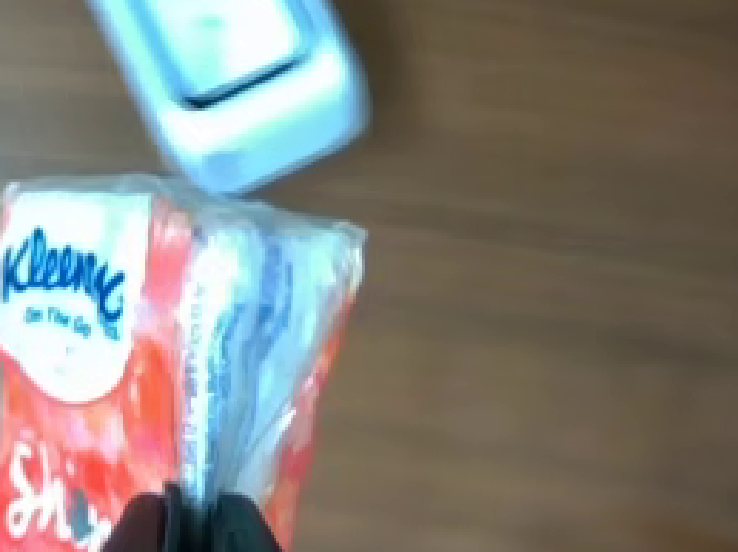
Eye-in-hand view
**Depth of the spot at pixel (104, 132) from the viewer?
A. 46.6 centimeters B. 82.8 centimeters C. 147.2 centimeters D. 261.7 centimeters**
A

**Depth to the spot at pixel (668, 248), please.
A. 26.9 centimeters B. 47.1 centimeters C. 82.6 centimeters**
B

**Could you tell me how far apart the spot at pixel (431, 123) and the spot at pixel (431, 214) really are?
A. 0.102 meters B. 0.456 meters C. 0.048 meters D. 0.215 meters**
C

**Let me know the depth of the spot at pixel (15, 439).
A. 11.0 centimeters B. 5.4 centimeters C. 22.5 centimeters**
A

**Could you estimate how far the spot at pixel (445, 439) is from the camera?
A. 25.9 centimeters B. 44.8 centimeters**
B

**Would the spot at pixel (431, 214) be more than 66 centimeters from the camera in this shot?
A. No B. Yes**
A

